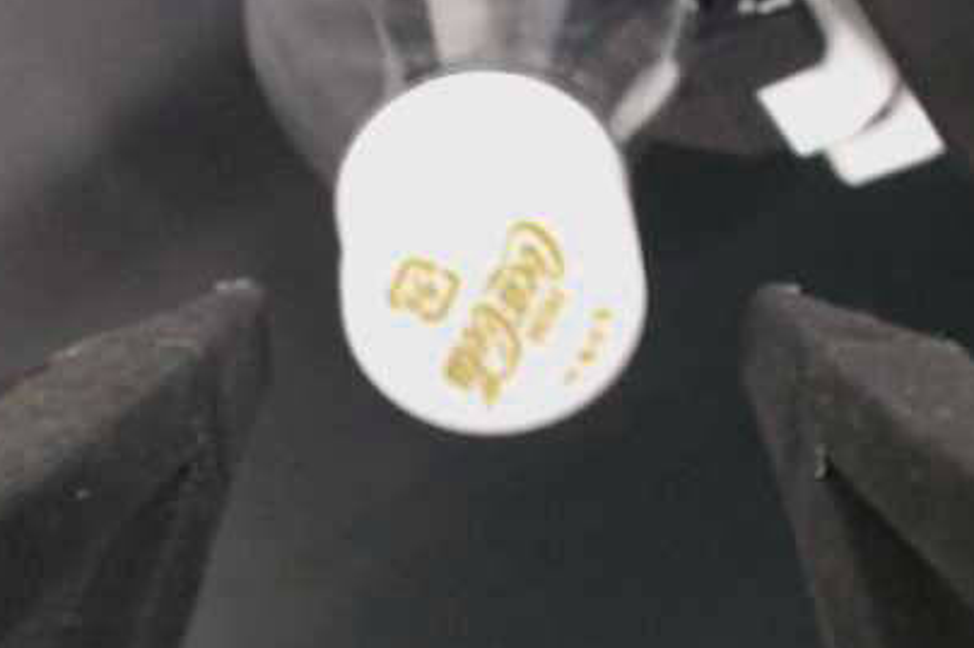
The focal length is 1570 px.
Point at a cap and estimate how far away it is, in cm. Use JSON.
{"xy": [488, 254], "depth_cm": 16.1}
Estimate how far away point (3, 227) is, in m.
0.36
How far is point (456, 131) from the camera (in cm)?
16.6
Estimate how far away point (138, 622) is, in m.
0.13
